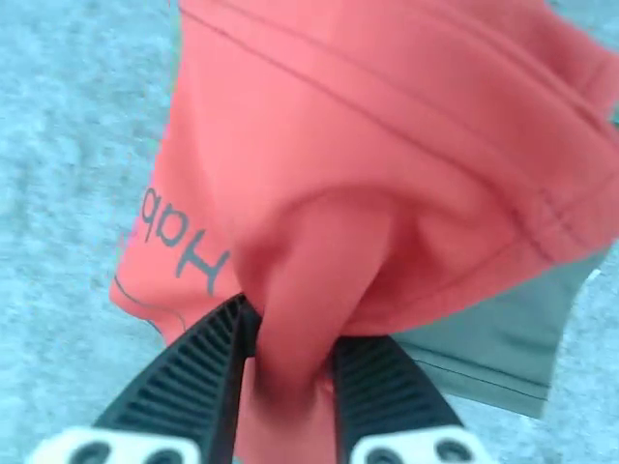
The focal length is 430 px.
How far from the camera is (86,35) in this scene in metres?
0.21

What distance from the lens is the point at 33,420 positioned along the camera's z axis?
251 mm

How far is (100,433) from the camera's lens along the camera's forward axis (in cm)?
7.4

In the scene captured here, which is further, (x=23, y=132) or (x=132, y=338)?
(x=132, y=338)

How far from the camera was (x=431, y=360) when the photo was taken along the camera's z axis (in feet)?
0.77

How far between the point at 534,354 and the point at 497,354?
1.8 cm

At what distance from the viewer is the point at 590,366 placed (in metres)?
0.28

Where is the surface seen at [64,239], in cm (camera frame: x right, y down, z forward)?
(-13.3, 0.3, 22.9)

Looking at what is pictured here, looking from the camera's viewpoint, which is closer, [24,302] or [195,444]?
[195,444]

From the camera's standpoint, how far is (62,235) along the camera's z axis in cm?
22.8

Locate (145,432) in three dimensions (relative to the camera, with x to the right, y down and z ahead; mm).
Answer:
(-31, 36, 79)

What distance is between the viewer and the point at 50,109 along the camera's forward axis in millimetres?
214

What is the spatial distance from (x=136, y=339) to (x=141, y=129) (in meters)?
0.12

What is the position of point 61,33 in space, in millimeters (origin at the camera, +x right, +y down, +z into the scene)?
(-123, -95, 207)

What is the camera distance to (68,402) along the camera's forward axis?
0.25 m

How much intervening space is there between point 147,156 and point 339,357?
16.6 centimetres

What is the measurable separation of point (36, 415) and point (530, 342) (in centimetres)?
27.8

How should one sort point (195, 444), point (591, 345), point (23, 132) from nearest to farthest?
point (195, 444) → point (23, 132) → point (591, 345)

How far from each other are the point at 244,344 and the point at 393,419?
1.86 inches

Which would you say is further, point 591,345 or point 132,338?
point 591,345

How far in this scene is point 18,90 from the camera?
21.1 cm

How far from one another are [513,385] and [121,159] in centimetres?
23.3

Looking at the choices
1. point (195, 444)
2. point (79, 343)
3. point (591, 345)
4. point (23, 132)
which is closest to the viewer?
point (195, 444)
